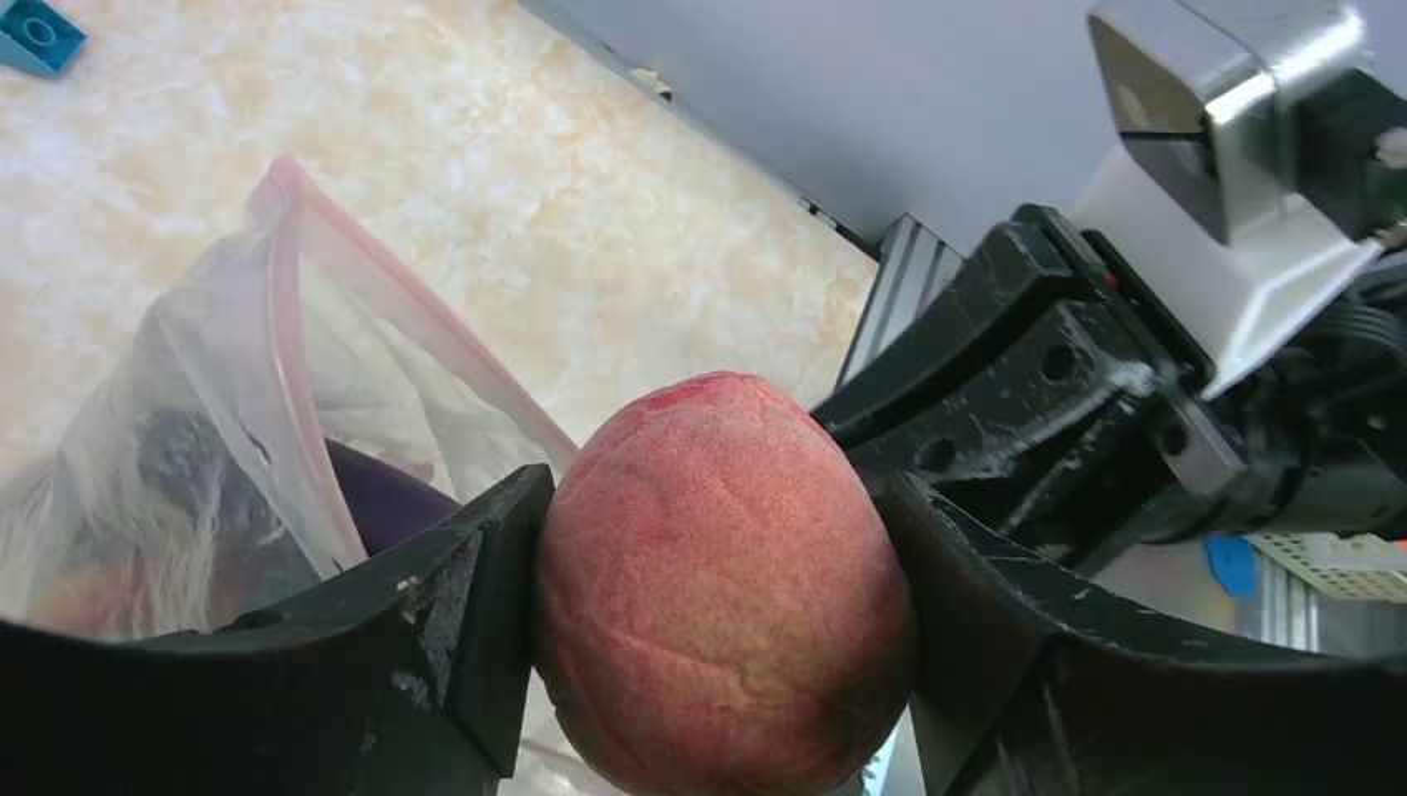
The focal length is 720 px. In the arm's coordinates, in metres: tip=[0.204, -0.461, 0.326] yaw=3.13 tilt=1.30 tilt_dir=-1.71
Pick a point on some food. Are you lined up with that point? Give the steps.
Food: pixel (725, 630)
Spot straight below the gripper: (715, 491)
Offset right in the image ≈ -0.015 m
Offset up in the image ≈ -0.032 m
Image right, in the arm's axes = (cos(yaw), sin(yaw)) = (cos(3.13), sin(3.13)) = (-1.000, 0.012)
Image up, in the arm's axes = (-sin(yaw), cos(yaw)) = (-0.012, -1.000)
Move = offset right × image right + offset up × image up = -0.015 × (-1.000, 0.012) + (-0.032) × (-0.012, -1.000) = (0.015, 0.032) m
Target = tip + move = (0.204, -0.461) + (0.015, 0.032) = (0.219, -0.429) m
Distance to move = √(0.015² + 0.032²) = 0.035 m
Lined up (within 0.02 m)? 0.035 ≥ 0.02, so no
